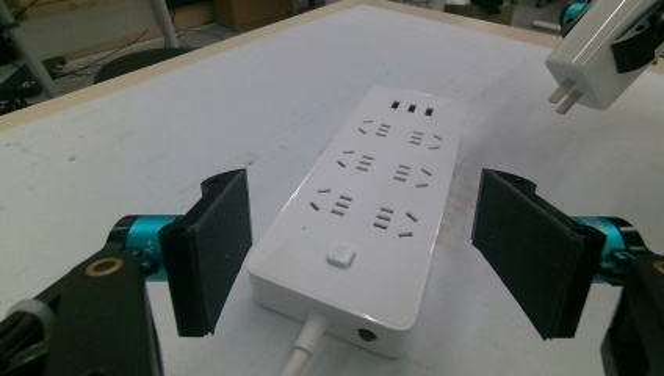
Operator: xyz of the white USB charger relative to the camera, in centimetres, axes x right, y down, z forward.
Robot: (14.5, -7.5, 18.3)
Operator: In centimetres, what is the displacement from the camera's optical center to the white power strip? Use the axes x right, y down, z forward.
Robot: (2.7, 0.4, 20.6)
